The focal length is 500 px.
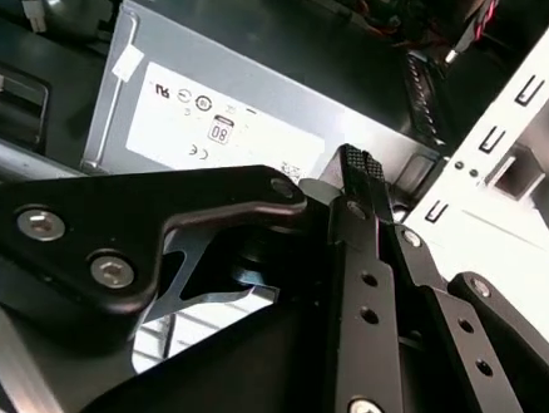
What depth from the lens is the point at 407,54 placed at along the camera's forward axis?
0.311 m

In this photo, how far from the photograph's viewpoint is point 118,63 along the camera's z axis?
20.1 cm

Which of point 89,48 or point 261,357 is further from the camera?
point 89,48

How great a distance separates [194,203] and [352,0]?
24.8 centimetres

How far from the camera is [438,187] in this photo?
195 millimetres

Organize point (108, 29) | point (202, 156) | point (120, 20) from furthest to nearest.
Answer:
point (108, 29) → point (202, 156) → point (120, 20)

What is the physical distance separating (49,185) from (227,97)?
0.410 feet

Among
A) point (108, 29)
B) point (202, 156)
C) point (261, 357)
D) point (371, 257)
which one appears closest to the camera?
point (261, 357)

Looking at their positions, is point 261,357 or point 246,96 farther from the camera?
point 246,96

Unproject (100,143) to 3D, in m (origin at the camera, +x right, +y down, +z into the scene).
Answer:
(-0.075, -0.027, 0.223)

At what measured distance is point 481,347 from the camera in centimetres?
8.7

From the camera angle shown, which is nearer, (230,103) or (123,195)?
(123,195)

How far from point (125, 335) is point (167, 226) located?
2.1cm

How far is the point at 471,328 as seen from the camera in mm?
92

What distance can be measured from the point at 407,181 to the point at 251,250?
0.396 feet

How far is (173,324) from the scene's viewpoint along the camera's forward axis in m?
0.509

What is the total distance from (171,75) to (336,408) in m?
0.166

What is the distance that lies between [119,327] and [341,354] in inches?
1.26

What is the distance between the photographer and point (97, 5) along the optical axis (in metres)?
0.339

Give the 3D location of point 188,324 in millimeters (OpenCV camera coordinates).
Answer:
(-85, 118, 504)

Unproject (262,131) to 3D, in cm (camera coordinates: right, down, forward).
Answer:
(-0.5, -3.1, 20.9)

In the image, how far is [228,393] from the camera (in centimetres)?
6.8

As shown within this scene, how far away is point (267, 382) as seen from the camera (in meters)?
0.072
